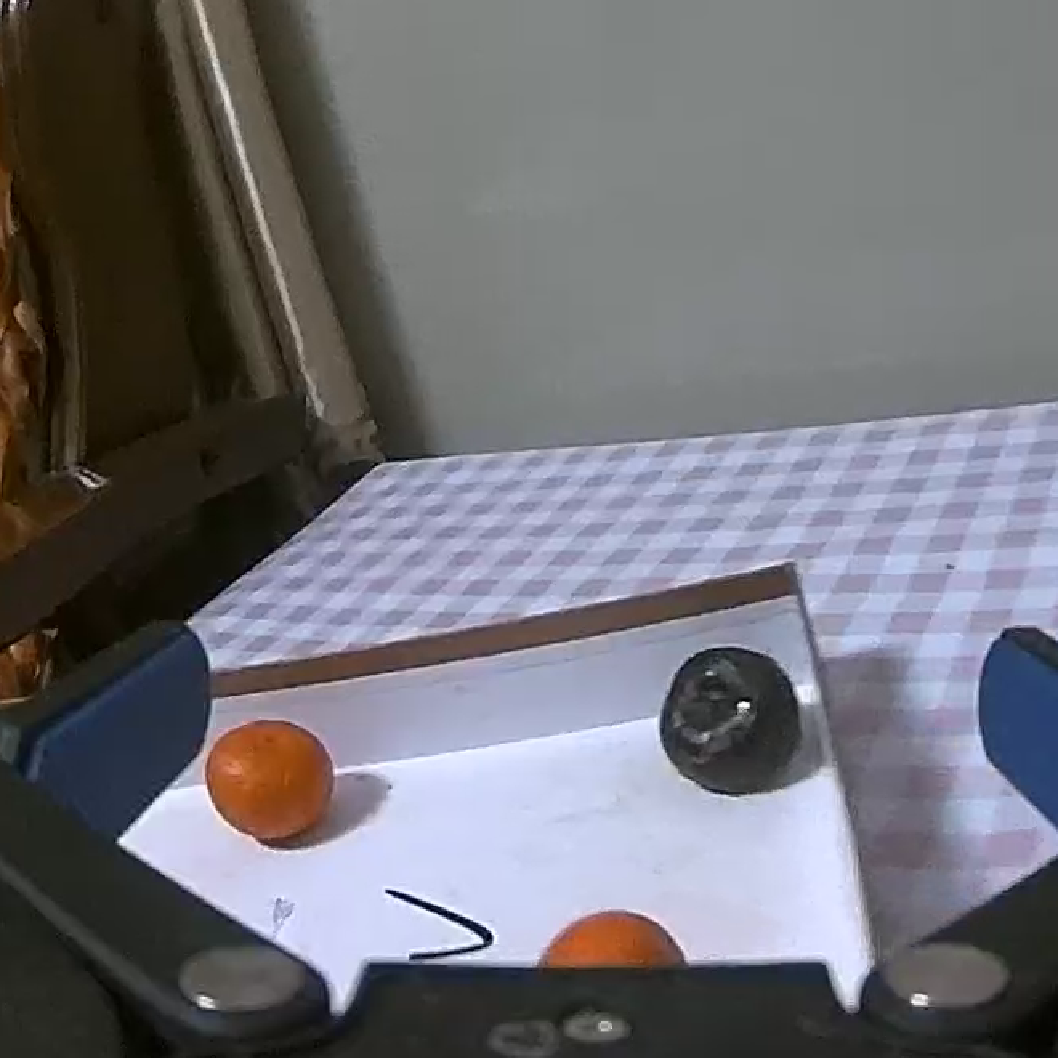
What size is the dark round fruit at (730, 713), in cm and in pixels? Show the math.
Real size ≈ 4.2 cm
Opposite edges: (730, 646), (730, 794)
Size in pixels = 794 − 646 = 148 px
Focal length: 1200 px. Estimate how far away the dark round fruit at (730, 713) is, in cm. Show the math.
Distance = focal length × real size / size in pixels = 1200 × 4.2 / 148 = 34.1 cm
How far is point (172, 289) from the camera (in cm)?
71.5
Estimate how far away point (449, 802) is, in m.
0.357
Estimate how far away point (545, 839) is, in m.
0.327
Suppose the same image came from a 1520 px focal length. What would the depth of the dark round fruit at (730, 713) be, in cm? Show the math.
Distance = focal length × real size / size in pixels = 1520 × 4.2 / 148 = 43.1 cm
